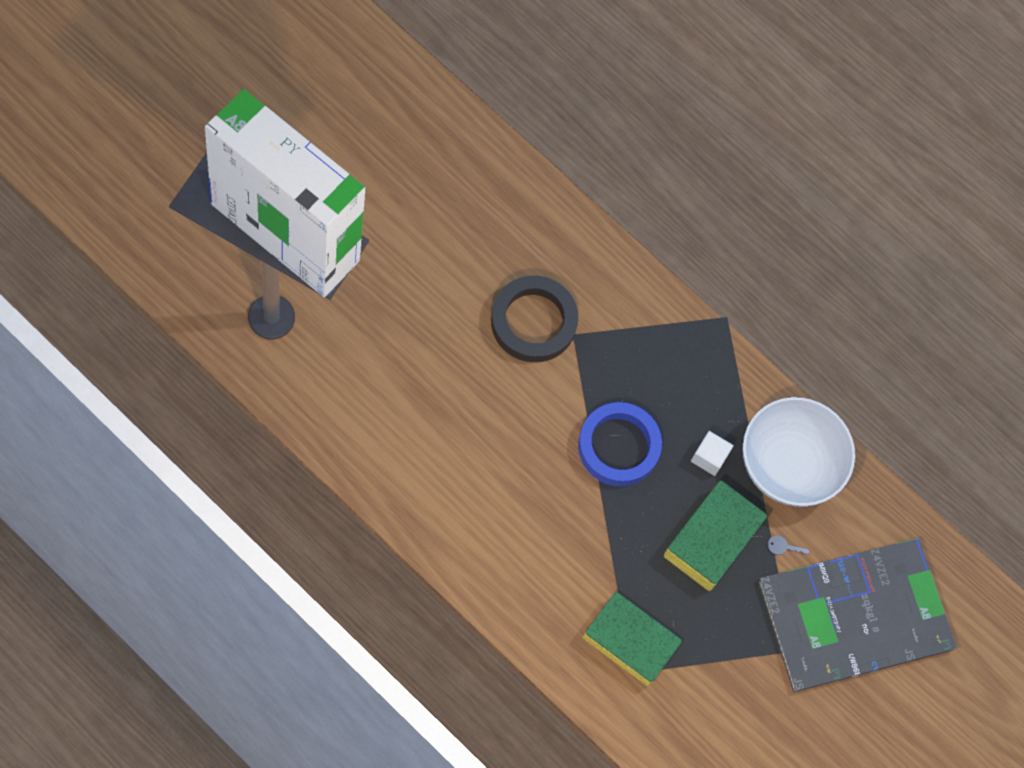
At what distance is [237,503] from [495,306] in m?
0.916

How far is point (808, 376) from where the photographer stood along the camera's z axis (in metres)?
3.702

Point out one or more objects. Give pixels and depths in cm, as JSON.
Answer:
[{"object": "sponge", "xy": [632, 639], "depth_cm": 264.1}, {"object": "box", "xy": [284, 192], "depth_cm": 227.6}]

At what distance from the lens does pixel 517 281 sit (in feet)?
9.157

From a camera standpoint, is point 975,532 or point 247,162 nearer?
point 247,162

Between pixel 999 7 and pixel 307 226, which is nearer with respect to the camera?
pixel 307 226

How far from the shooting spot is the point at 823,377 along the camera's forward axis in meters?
3.704

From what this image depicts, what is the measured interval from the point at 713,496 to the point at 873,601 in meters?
0.240

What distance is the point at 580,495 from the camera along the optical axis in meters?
2.728

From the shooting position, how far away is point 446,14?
3.867 meters

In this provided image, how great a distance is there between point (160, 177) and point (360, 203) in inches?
23.25

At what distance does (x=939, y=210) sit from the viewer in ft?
12.571

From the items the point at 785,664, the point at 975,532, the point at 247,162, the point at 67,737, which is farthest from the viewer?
the point at 975,532

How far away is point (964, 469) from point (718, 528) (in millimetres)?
1111

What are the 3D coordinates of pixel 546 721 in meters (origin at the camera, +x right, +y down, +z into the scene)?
(0.055, 0.541, 3.461)

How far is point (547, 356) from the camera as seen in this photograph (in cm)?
276.7

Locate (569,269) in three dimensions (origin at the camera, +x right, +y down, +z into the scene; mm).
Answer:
(75, -150, 2830)

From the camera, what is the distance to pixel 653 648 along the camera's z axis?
2.640 m
